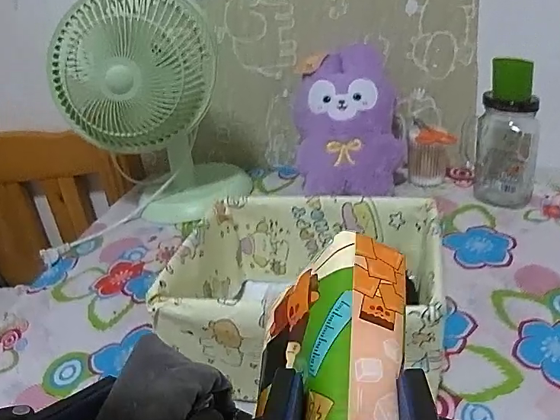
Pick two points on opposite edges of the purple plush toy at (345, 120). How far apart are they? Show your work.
Physical size ≈ 13.0 cm
Opposite edges: (295, 124), (393, 118)
Apparent size = √((393 − 295)² + (124 − 118)²) = 98 px
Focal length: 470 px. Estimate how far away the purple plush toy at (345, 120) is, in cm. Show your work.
Depth = focal length × physical size ÷ apparent size = 470 × 13.0 ÷ 98 = 62.3 cm
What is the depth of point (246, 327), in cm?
28.5
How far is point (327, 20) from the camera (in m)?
0.610
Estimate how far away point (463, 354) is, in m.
0.374
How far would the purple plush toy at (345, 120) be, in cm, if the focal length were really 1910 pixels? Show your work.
Depth = focal length × physical size ÷ apparent size = 1910 × 13.0 ÷ 98 = 253.4 cm
